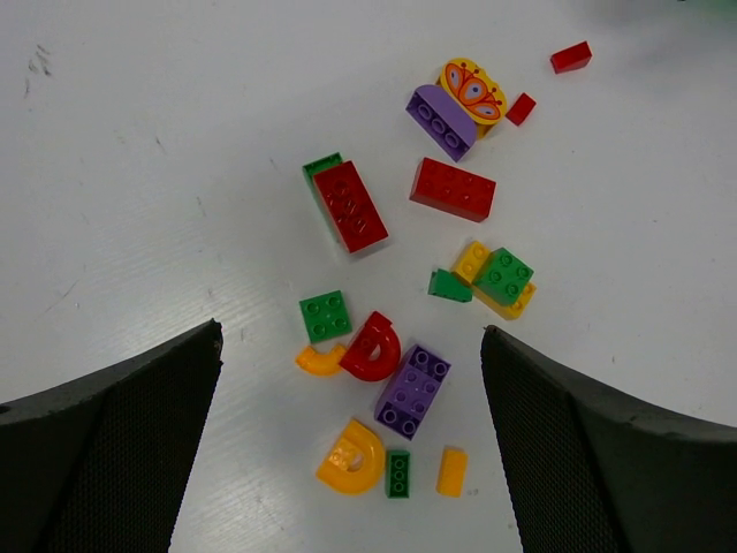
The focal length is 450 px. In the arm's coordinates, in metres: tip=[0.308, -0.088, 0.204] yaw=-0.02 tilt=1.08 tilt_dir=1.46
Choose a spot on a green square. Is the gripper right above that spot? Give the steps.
Green square: at (326, 317)
Going straight down, the gripper lands at: (317, 350)
Offset right in the image ≈ 0.006 m
Offset up in the image ≈ 0.024 m
Image right, in the arm's axes = (cos(yaw), sin(yaw)) = (cos(-0.02), sin(-0.02)) = (1.000, -0.020)
Image up, in the arm's axes = (-sin(yaw), cos(yaw)) = (0.020, 1.000)
Move = offset right × image right + offset up × image up = 0.006 × (1.000, -0.020) + 0.024 × (0.020, 1.000) = (0.006, 0.024) m
New position = tip + move = (0.308, -0.088) + (0.006, 0.024) = (0.314, -0.064) m
Length of the move = √(0.006² + 0.024²) = 0.025 m
Lined up (within 0.02 m)? 0.025 ≥ 0.02, so no
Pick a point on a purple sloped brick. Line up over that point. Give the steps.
Purple sloped brick: at (439, 114)
Going straight down, the gripper lands at: (317, 350)
Offset right in the image ≈ 0.087 m
Offset up in the image ≈ 0.185 m
Image right, in the arm's axes = (cos(yaw), sin(yaw)) = (cos(-0.02), sin(-0.02)) = (1.000, -0.020)
Image up, in the arm's axes = (-sin(yaw), cos(yaw)) = (0.020, 1.000)
Move = offset right × image right + offset up × image up = 0.087 × (1.000, -0.020) + 0.185 × (0.020, 1.000) = (0.091, 0.183) m
New position = tip + move = (0.308, -0.088) + (0.091, 0.183) = (0.399, 0.095) m
Length of the move = √(0.091² + 0.183²) = 0.204 m
Lined up before moving (within 0.02 m)? 0.204 ≥ 0.02, so no
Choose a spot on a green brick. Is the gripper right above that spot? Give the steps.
Green brick: at (397, 460)
Going straight down, the gripper lands at: (317, 350)
Offset right in the image ≈ 0.062 m
Offset up in the image ≈ -0.079 m
Image right, in the arm's axes = (cos(yaw), sin(yaw)) = (cos(-0.02), sin(-0.02)) = (1.000, -0.020)
Image up, in the arm's axes = (-sin(yaw), cos(yaw)) = (0.020, 1.000)
Move = offset right × image right + offset up × image up = 0.062 × (1.000, -0.020) + (-0.079) × (0.020, 1.000) = (0.060, -0.080) m
New position = tip + move = (0.308, -0.088) + (0.060, -0.080) = (0.368, -0.168) m
Length of the move = √(0.060² + (-0.080)²) = 0.100 m
Lined up (within 0.02 m)? 0.100 ≥ 0.02, so no
